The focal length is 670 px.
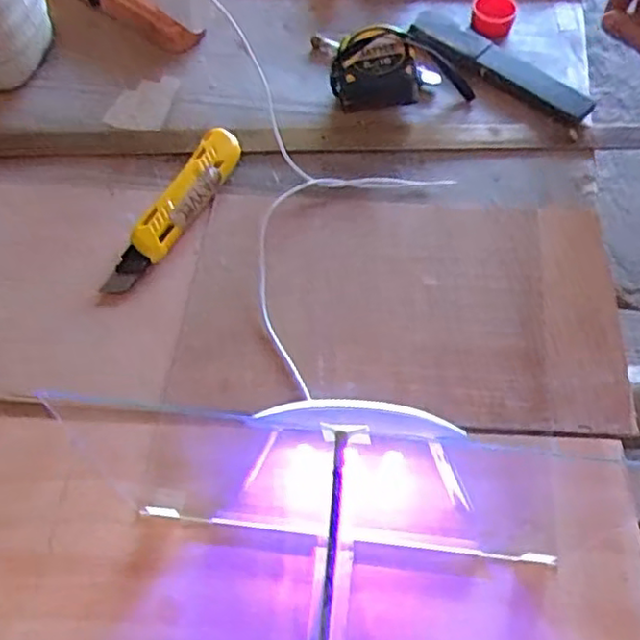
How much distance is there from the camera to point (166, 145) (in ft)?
1.85

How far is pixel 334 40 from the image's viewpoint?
0.62 meters

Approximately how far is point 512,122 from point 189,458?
15.09 inches

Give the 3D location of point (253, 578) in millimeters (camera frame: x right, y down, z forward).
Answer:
(-39, 152, 396)

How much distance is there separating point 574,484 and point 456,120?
31.8 cm

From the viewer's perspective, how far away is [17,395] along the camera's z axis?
1.485 ft

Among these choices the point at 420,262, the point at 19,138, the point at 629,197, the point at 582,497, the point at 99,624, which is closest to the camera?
the point at 99,624

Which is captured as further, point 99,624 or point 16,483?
point 16,483

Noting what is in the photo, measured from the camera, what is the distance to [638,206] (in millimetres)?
1494

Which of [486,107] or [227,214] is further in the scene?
[486,107]

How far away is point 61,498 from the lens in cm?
41.6

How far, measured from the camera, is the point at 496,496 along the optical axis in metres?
0.42

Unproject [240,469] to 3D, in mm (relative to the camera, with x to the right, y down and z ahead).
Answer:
(-50, 95, 427)

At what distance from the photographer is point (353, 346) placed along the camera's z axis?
1.577 feet

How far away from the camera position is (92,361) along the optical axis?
0.47 m

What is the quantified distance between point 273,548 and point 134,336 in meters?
0.18

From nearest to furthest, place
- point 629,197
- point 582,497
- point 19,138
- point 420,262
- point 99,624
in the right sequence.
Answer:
point 99,624
point 582,497
point 420,262
point 19,138
point 629,197

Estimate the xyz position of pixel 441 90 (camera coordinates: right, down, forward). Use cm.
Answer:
(10.6, -20.0, 58.8)

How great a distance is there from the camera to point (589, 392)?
1.493 feet

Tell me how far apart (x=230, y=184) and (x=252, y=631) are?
32.9cm

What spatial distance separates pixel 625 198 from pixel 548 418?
4.026 feet

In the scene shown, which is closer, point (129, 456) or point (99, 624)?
point (99, 624)

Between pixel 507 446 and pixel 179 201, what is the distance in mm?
294
